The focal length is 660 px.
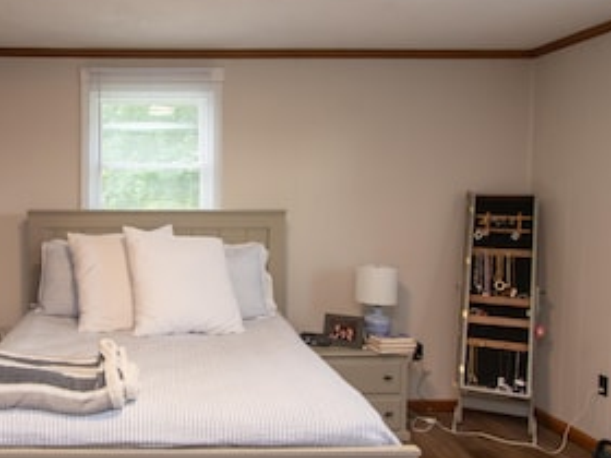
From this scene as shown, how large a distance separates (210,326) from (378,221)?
1.57m

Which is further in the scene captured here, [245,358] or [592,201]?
[592,201]

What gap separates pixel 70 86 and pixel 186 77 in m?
0.69

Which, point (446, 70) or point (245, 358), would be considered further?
point (446, 70)

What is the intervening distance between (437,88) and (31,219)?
8.33ft

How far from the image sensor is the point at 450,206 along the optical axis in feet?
14.1

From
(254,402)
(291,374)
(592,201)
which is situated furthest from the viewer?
(592,201)

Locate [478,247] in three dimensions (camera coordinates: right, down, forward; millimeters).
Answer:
(974, 118, 4158)

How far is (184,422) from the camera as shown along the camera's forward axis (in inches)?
70.9

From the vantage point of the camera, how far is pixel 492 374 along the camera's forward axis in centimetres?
407

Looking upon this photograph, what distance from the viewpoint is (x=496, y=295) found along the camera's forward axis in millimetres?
4098

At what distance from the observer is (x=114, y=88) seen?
380 centimetres

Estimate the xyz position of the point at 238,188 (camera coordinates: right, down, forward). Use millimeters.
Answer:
(-419, -241, 3990)

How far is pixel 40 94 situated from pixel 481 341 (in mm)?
2945

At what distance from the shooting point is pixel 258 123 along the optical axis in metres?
4.02

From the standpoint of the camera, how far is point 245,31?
353 cm

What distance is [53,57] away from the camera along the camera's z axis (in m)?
3.70

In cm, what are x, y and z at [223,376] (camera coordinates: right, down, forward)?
(-28, 50, 221)

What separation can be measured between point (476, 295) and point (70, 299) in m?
2.34

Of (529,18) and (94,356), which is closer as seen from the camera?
(94,356)

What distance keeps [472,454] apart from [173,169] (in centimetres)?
228

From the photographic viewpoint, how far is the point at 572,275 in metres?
4.00

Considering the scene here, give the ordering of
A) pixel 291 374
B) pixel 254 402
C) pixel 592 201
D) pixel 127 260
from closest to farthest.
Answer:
pixel 254 402 → pixel 291 374 → pixel 127 260 → pixel 592 201
